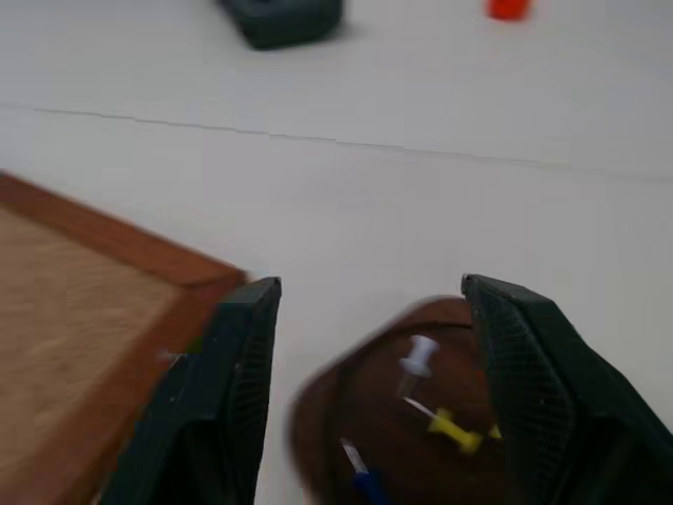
Checking pixel (539, 339) against pixel (111, 347), the one with less depth is pixel (539, 339).
The camera sees pixel (526, 329) at a depth of 7 centimeters.
Pixel (564, 395) appears at a camera distance of 6 centimeters.
The segment joining pixel (58, 264) and pixel (526, 329) has a length of 19 centimeters.
The camera's distance to pixel (544, 324) comes out to 7 centimeters.
Looking through the camera, pixel (58, 264) is about 18 centimeters away.
